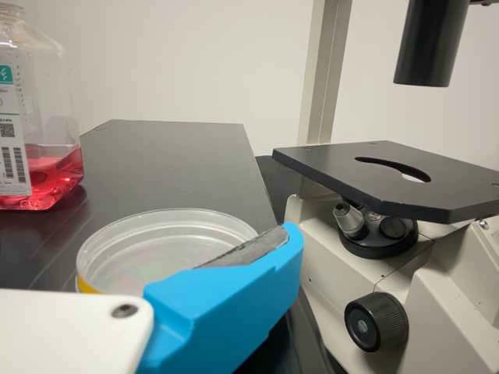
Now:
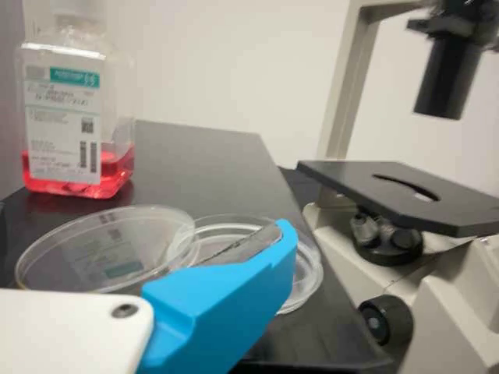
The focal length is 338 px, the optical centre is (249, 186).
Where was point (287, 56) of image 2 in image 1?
[269, 39]
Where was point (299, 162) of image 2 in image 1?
[275, 151]
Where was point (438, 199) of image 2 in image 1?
[428, 179]
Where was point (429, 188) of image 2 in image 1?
[418, 168]
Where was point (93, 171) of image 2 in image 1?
[22, 180]
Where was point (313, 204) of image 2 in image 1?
[295, 195]
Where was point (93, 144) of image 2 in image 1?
[16, 149]
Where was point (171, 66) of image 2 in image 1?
[148, 60]
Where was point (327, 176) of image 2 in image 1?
[305, 164]
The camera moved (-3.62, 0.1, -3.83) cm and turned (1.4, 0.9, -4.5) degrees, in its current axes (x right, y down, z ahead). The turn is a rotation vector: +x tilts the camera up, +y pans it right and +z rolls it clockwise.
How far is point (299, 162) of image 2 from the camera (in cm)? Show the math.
Match in image 1: (275, 151)
Lens distortion: small
With the camera's turn undone = (275, 151) rotated by (-1.4, -0.9, 4.5) degrees = (272, 161)
Disparity in x = 272 − 299 = -27 px
Pixels from centre = 272 − 249 = 23 px
Depth = (focal length × move right − pixels from centre × move ahead) ÷ disparity = (338 × (-3.62) − 23 × (-3.83)) ÷ (-27) = (-1223.56 − (-88.09)) ÷ (-27) = -1135.47 ÷ (-27) = 42.1 cm
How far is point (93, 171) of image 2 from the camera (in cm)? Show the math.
Match in image 1: (22, 180)
Lens distortion: small
With the camera's turn undone = (22, 180) rotated by (-1.4, -0.9, 4.5) degrees = (15, 170)
Disparity in x = 15 − 93 = -78 px
Pixels from centre = 15 − 249 = -234 px
Depth = (focal length × move right − pixels from centre × move ahead) ÷ disparity = (338 × (-3.62) − (-234) × (-3.83)) ÷ (-78) = (-1223.56 − 896.22) ÷ (-78) = -2119.78 ÷ (-78) = 27.2 cm
